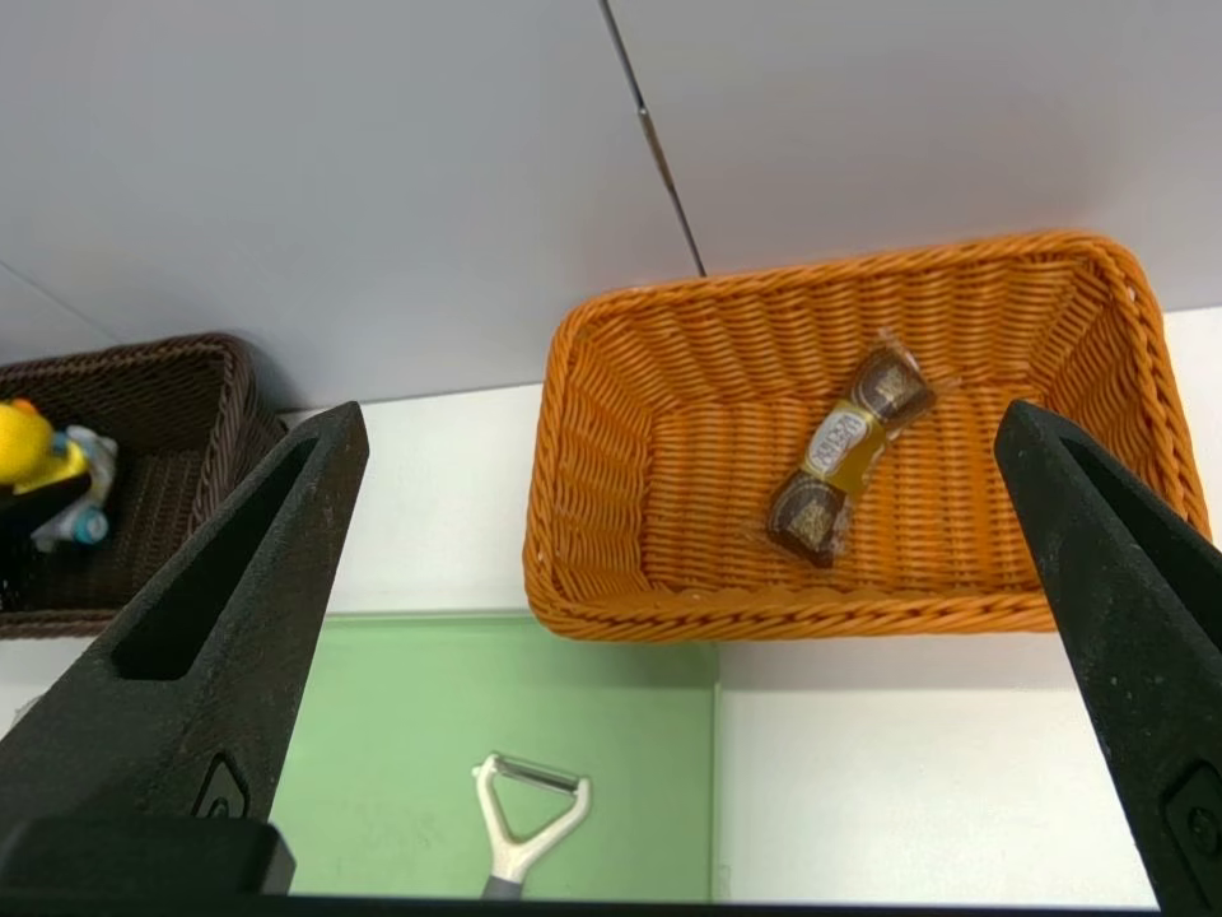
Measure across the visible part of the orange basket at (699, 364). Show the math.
Actual size ≈ 29.6 cm
Opposite edges: (530, 499), (1182, 412)
Apparent size = √((1182 - 530)² + (499 - 412)²) = 658 px
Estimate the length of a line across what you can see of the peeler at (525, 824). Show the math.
Actual size ≈ 5.3 cm
Opposite edges: (486, 827), (582, 820)
Apparent size = √((582 - 486)² + (827 - 820)²) = 96 px
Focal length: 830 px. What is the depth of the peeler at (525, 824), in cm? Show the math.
Depth = focal length × actual size / apparent size = 830 × 5.3 / 96 = 45.8 cm
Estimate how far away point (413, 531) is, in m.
0.552
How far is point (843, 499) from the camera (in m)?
0.426
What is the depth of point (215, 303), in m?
0.513
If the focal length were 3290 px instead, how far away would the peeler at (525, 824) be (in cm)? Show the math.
Depth = focal length × actual size / apparent size = 3290 × 5.3 / 96 = 181.6 cm
